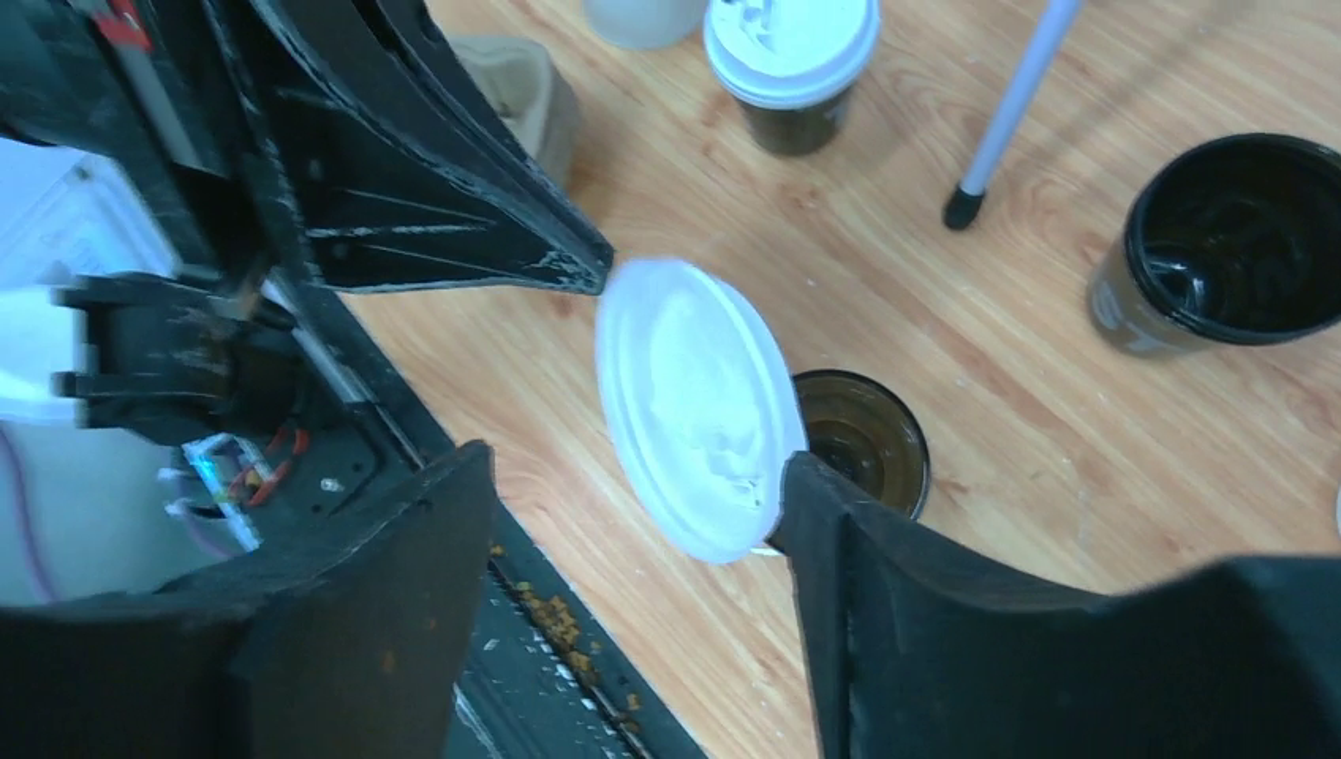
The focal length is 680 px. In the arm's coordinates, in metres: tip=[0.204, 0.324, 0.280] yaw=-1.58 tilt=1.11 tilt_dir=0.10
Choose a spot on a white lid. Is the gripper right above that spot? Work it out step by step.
White lid: at (691, 367)
Where the gripper would land: (685, 476)
Offset right in the picture ≈ 0.004 m
Offset up in the picture ≈ 0.030 m
Picture right, in the arm's axes = (cos(yaw), sin(yaw)) = (cos(-1.58), sin(-1.58)) = (-0.009, -1.000)
Picture up, in the arm's axes = (-sin(yaw), cos(yaw)) = (1.000, -0.009)
Move = offset right × picture right + offset up × picture up = 0.004 × (-0.009, -1.000) + 0.030 × (1.000, -0.009) = (0.030, -0.004) m
Goal = tip + move = (0.204, 0.324) + (0.030, -0.004) = (0.234, 0.320) m
Length of the move = √(0.030² + (-0.004)²) = 0.030 m
Lined up (within 0.02 m)? 0.030 ≥ 0.02, so no
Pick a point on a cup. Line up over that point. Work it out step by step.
Cup: at (1216, 275)
Where the gripper would land: (685, 476)
Offset right in the picture ≈ 0.242 m
Offset up in the picture ≈ 0.110 m
Picture right, in the arm's axes = (cos(yaw), sin(yaw)) = (cos(-1.58), sin(-1.58)) = (-0.009, -1.000)
Picture up, in the arm's axes = (-sin(yaw), cos(yaw)) = (1.000, -0.009)
Move = offset right × picture right + offset up × picture up = 0.242 × (-0.009, -1.000) + 0.110 × (1.000, -0.009) = (0.108, -0.243) m
Goal = tip + move = (0.204, 0.324) + (0.108, -0.243) = (0.312, 0.081) m
Length of the move = √(0.108² + (-0.243)²) = 0.266 m
Lined up before moving (within 0.02 m)? 0.266 ≥ 0.02, so no
